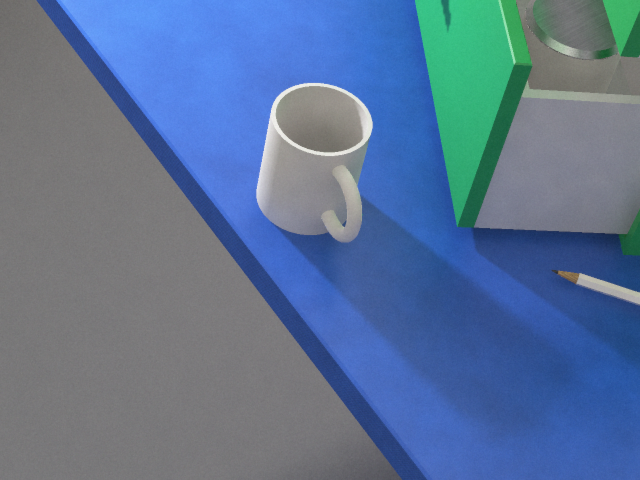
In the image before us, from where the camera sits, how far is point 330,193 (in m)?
0.96

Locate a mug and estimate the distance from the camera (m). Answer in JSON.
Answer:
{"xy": [311, 177], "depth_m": 0.948}

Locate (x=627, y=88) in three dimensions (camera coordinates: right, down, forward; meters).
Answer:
(0.243, -0.119, 1.131)

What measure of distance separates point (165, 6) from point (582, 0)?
0.33 metres

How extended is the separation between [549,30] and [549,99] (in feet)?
0.29

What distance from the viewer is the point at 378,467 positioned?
1714 millimetres

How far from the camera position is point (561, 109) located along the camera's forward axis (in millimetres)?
927

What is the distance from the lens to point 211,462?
1682 millimetres

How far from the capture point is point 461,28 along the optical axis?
101.6 cm

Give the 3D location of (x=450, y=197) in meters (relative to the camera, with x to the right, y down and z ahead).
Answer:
(0.094, -0.031, 1.037)

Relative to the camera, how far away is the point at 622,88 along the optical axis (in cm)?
113.0

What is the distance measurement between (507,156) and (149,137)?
0.27 m

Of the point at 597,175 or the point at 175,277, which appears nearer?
the point at 597,175

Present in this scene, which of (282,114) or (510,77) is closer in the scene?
(510,77)

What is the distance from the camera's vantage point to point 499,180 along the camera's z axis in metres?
0.97

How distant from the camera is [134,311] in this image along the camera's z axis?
180.7 cm

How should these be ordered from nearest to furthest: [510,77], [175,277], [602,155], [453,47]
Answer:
[510,77] → [602,155] → [453,47] → [175,277]

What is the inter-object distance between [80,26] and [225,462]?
0.73m
